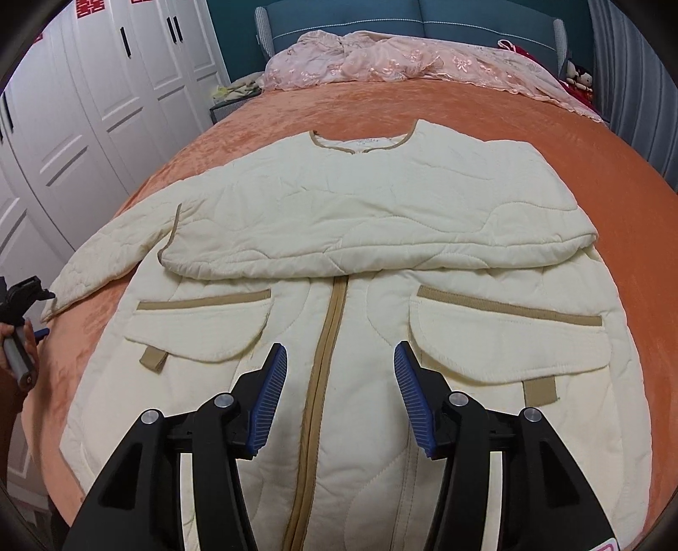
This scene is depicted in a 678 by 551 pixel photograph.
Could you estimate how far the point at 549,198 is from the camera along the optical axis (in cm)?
20.0

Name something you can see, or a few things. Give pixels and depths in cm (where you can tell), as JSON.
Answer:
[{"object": "crumpled pink floral quilt", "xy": [403, 59]}, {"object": "teal headboard", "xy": [423, 16]}, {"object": "cream quilted jacket", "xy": [339, 263], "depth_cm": 19.8}]

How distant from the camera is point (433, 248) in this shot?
0.625 ft

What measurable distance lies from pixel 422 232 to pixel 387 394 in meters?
0.132

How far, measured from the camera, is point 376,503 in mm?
94

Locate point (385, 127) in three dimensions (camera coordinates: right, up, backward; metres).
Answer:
(0.085, 0.300, -0.428)

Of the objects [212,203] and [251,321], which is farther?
[212,203]

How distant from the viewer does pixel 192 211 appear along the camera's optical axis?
0.900ft

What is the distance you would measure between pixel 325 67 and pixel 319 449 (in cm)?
130.6

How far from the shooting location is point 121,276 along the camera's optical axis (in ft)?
0.858

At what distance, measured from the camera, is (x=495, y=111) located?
48.5cm

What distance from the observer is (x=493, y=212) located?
0.666 ft

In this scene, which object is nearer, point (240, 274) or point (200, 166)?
point (240, 274)

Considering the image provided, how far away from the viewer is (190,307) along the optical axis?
194 mm

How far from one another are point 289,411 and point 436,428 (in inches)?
3.61

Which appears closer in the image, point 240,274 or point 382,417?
point 382,417

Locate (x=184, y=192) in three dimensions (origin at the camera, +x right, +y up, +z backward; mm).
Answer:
(-232, 140, -325)

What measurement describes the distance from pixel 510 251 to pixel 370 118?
0.448m
